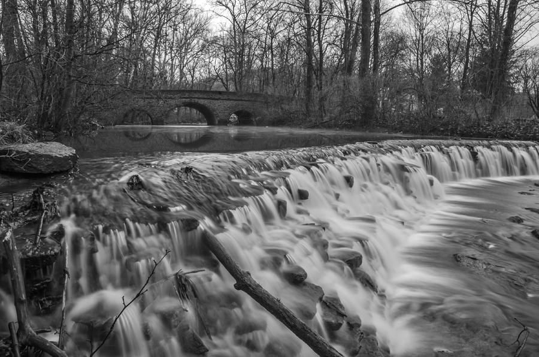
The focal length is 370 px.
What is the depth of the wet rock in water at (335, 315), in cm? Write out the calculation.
Endpoints: (325, 295), (336, 330)
Actual size ≈ 32.9 cm
Apparent size = √((336 - 325)² + (330 - 295)²) = 37 px
Depth = focal length × actual size / apparent size = 370 × 32.9 / 37 = 329.0 cm
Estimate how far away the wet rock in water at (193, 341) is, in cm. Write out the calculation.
Endpoints: (182, 330), (199, 355)
Actual size ≈ 22.1 cm
Apparent size = √((199 - 182)² + (355 - 330)²) = 30 px
Depth = focal length × actual size / apparent size = 370 × 22.1 / 30 = 272.6 cm
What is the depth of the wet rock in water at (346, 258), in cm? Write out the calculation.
Endpoints: (329, 250), (361, 265)
Actual size ≈ 40.3 cm
Apparent size = √((361 - 329)² + (265 - 250)²) = 35 px
Depth = focal length × actual size / apparent size = 370 × 40.3 / 35 = 426.0 cm
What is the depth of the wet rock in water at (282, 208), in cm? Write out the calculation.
Endpoints: (281, 199), (283, 218)
Actual size ≈ 25.5 cm
Apparent size = √((283 - 281)² + (218 - 199)²) = 19 px
Depth = focal length × actual size / apparent size = 370 × 25.5 / 19 = 496.6 cm
